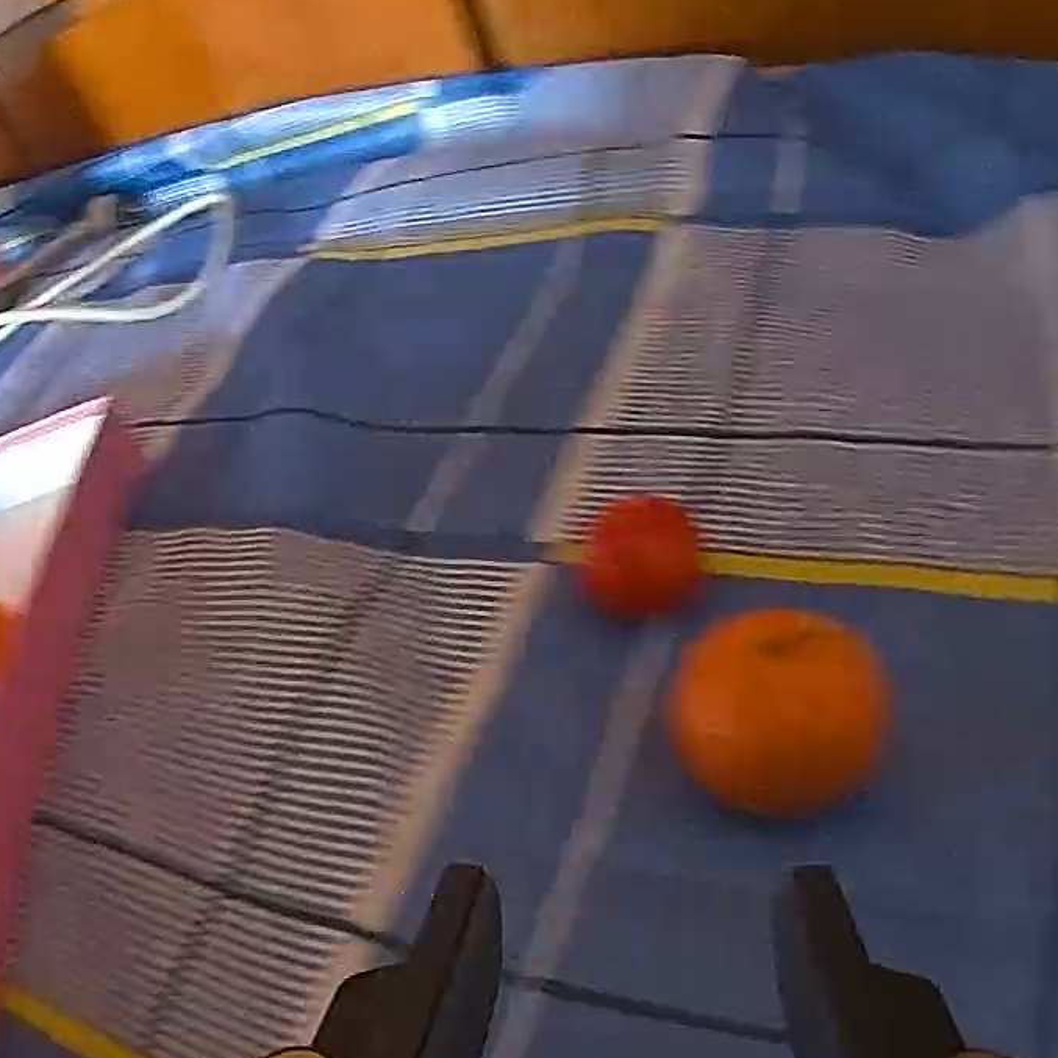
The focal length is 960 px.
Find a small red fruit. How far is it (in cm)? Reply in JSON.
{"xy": [643, 557], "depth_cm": 21.6}
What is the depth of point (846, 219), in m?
0.312
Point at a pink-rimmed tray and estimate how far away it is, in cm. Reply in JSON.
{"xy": [33, 671], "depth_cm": 23.3}
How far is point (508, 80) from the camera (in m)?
0.444
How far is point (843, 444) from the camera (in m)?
0.249
